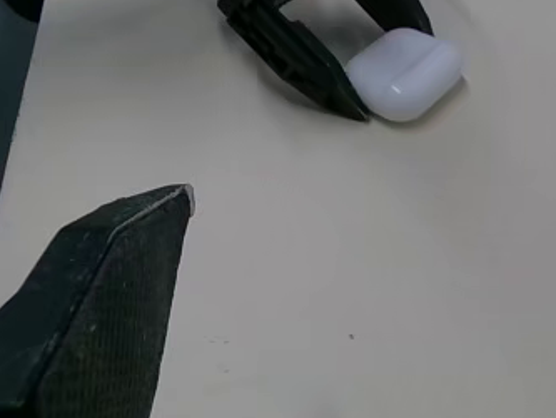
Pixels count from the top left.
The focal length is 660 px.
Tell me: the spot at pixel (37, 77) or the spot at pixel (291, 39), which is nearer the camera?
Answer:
Of the spot at pixel (37, 77) and the spot at pixel (291, 39), nearest the camera position is the spot at pixel (291, 39).
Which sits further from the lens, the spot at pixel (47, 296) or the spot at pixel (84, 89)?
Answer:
From the camera's viewpoint, the farther of the spot at pixel (84, 89) and the spot at pixel (47, 296) is the spot at pixel (84, 89).
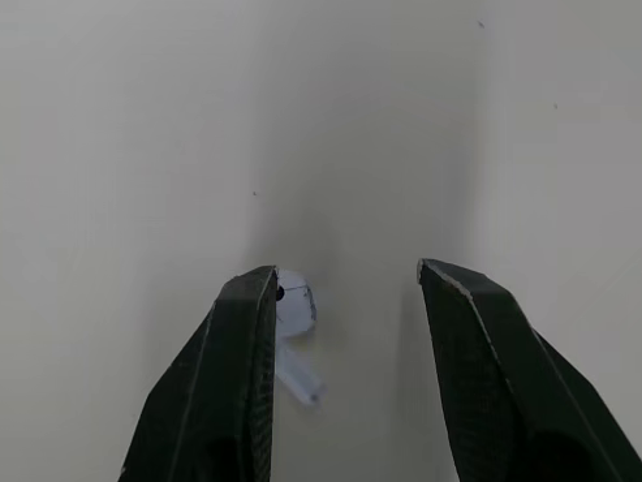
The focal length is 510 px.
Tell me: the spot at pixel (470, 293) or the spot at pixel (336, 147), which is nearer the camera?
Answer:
Of the spot at pixel (470, 293) and the spot at pixel (336, 147), nearest the camera position is the spot at pixel (470, 293).
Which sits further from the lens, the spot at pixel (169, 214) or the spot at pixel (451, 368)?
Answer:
From the camera's viewpoint, the farther of the spot at pixel (451, 368) and the spot at pixel (169, 214) is the spot at pixel (169, 214).
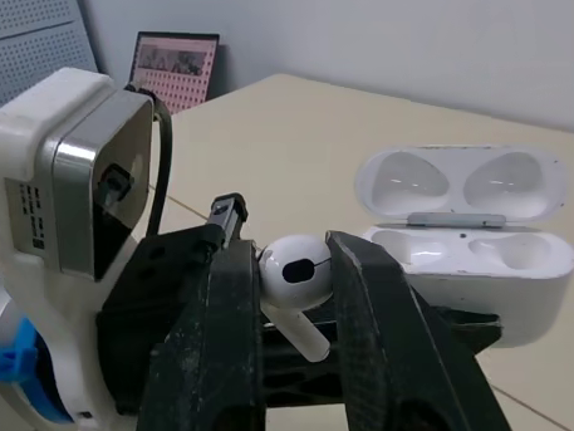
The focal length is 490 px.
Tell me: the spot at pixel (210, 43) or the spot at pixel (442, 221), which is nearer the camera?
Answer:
Of the spot at pixel (210, 43) and the spot at pixel (442, 221), nearest the camera position is the spot at pixel (442, 221).
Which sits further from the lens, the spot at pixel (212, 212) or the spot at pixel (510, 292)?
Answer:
From the camera's viewpoint, the farther of the spot at pixel (510, 292) and the spot at pixel (212, 212) is the spot at pixel (212, 212).
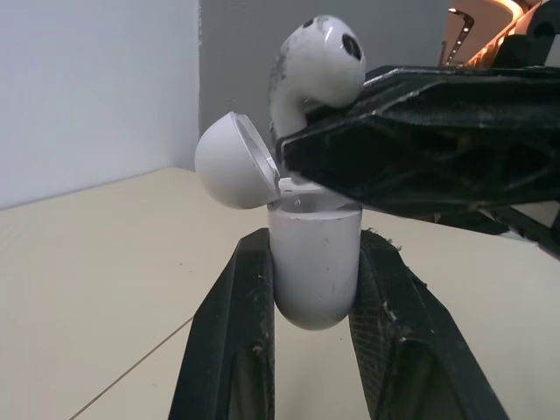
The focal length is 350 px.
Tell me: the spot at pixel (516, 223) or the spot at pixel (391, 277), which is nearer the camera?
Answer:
Of the spot at pixel (516, 223) and the spot at pixel (391, 277), nearest the camera position is the spot at pixel (391, 277).
